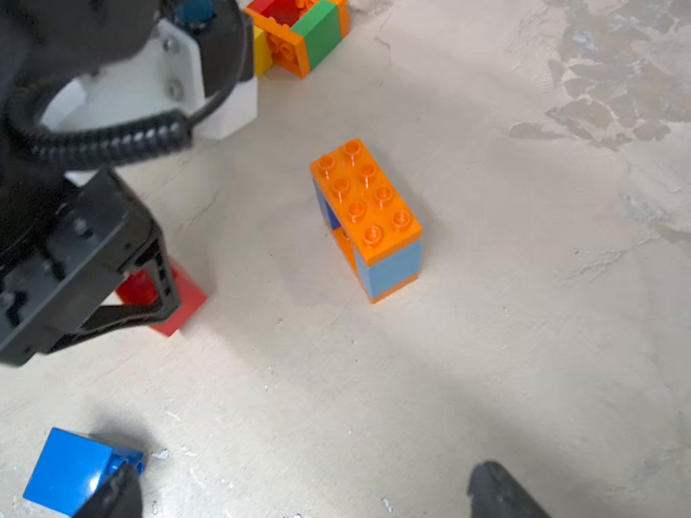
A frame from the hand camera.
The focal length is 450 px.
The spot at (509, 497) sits 8.7 cm from the camera.
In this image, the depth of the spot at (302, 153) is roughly 32.5 cm.
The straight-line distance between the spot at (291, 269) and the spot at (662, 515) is 21.3 cm.
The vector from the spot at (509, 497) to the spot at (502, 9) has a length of 36.7 cm.
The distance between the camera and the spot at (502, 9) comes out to 36.3 cm.
